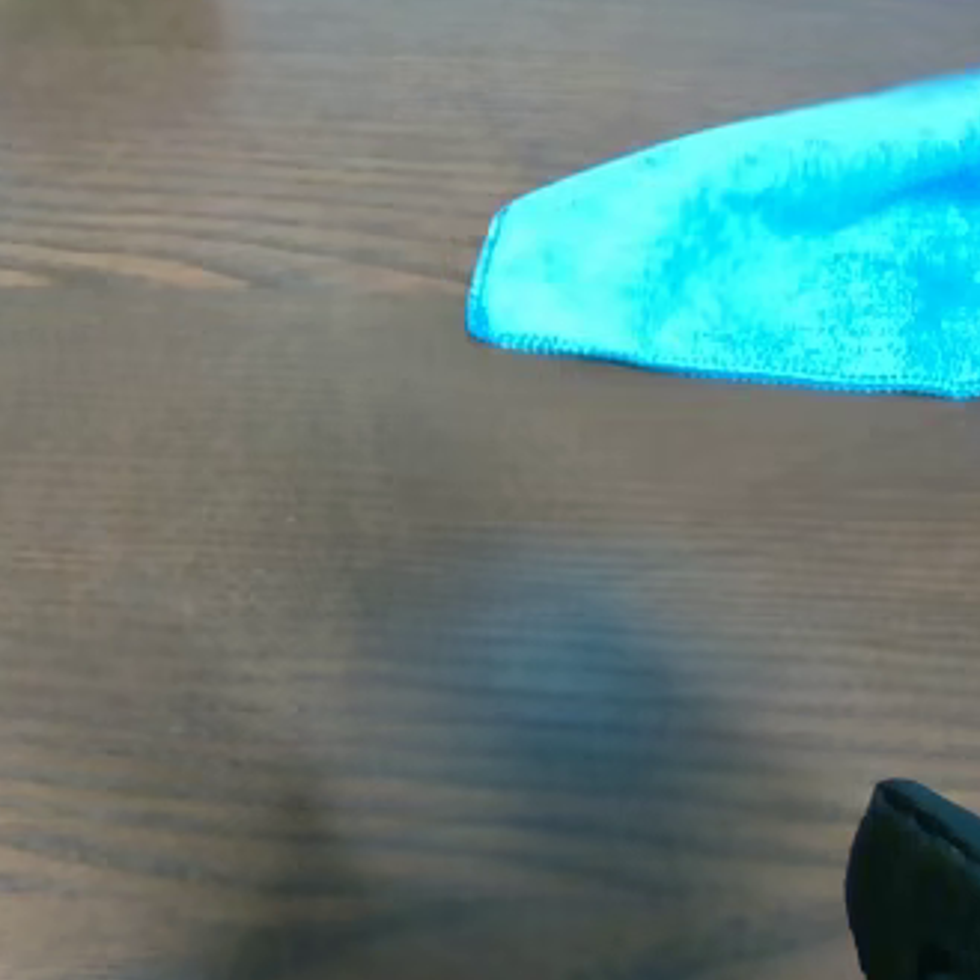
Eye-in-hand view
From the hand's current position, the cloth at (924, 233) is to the right.
